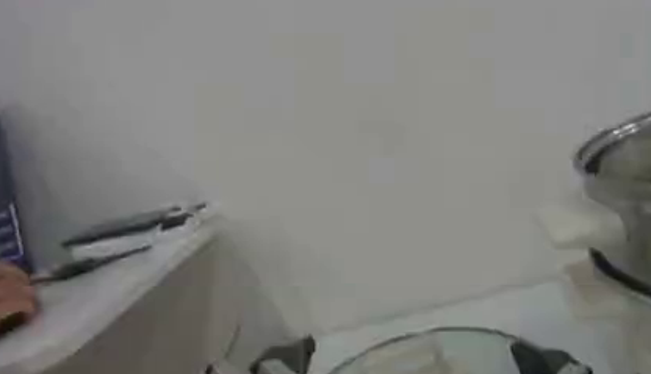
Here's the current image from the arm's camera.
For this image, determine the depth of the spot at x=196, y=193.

29.3 inches

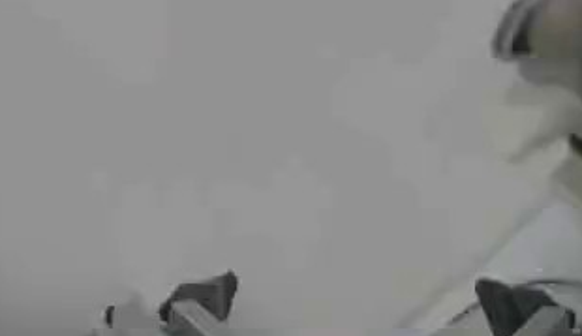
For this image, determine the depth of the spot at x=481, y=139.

24.9 inches

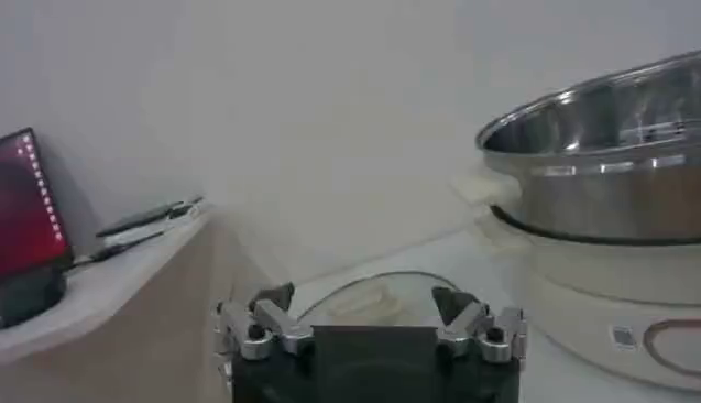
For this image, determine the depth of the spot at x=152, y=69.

24.2 inches

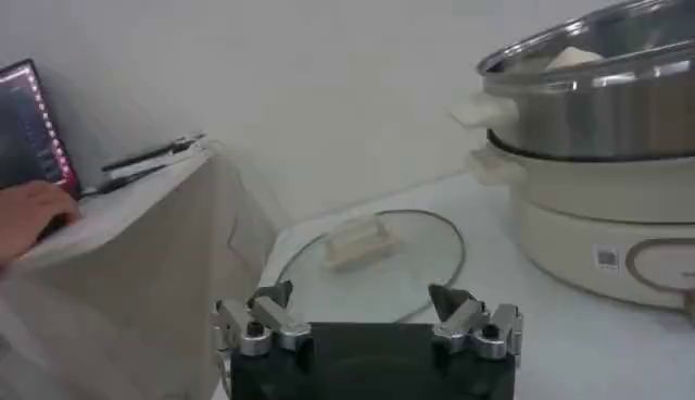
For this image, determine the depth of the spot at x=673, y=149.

9.1 inches

